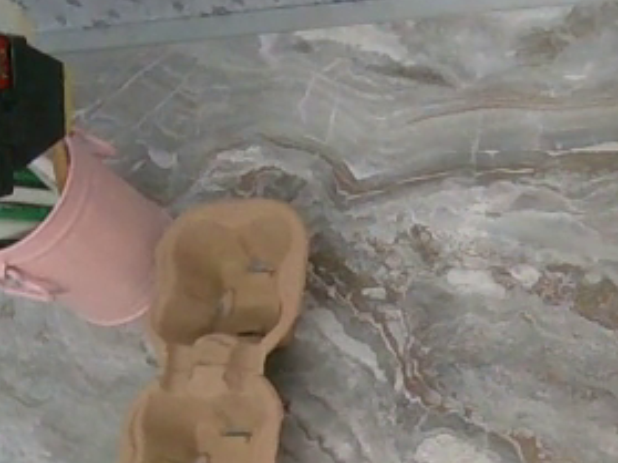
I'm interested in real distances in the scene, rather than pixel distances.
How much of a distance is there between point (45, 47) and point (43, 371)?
30.3cm

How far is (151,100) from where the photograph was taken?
689 millimetres

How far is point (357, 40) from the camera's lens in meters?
0.630

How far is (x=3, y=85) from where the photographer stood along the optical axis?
0.390 m

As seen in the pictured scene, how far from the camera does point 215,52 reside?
2.245ft

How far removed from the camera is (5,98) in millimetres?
392

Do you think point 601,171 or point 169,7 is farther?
point 169,7

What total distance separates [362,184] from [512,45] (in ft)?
0.441

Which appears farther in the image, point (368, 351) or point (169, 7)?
point (169, 7)

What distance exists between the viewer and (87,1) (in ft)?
2.461

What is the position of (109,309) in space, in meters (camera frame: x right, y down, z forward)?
(-0.131, 0.053, 0.595)

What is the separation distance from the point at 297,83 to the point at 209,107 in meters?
0.071

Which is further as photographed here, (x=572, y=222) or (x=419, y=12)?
(x=419, y=12)

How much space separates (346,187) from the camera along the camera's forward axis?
1.894 feet

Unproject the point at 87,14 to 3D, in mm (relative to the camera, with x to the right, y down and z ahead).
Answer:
(-178, -175, 765)

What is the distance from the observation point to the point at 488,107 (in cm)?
55.8

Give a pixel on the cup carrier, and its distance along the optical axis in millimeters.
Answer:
(211,379), 500 millimeters

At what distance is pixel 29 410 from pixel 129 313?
0.311 ft
